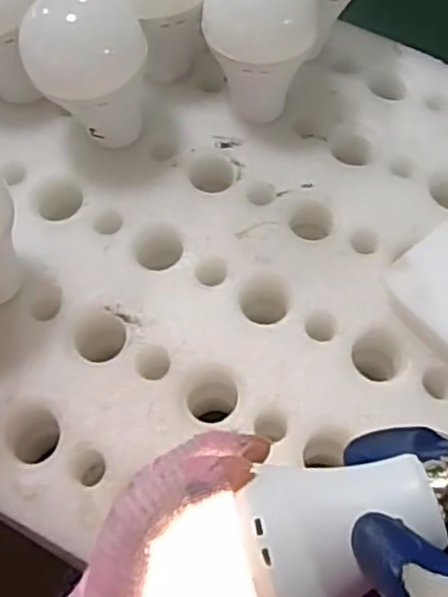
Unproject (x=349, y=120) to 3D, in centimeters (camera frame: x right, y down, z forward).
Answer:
(8.2, -11.6, 43.2)

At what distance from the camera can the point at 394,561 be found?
0.217 meters

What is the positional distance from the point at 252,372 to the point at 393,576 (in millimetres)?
162

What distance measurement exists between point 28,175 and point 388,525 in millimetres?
296

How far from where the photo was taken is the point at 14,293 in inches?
15.28

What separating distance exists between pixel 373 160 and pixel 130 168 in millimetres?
152

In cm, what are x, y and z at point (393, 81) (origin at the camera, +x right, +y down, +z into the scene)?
(11.6, -14.9, 44.8)

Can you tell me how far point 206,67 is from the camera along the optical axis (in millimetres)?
448

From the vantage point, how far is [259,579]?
0.227 m

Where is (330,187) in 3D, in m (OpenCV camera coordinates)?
(0.067, -0.069, 0.413)

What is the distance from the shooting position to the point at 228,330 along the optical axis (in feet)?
1.228

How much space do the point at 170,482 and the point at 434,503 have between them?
91 mm

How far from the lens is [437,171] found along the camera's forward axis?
41.5 cm

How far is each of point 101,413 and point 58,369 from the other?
0.035 m

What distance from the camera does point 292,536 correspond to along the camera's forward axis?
0.233 metres

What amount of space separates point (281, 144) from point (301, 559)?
26.6 cm

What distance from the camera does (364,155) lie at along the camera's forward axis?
0.424 meters

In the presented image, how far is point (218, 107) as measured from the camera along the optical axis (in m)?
0.436

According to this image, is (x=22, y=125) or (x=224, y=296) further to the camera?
(x=22, y=125)
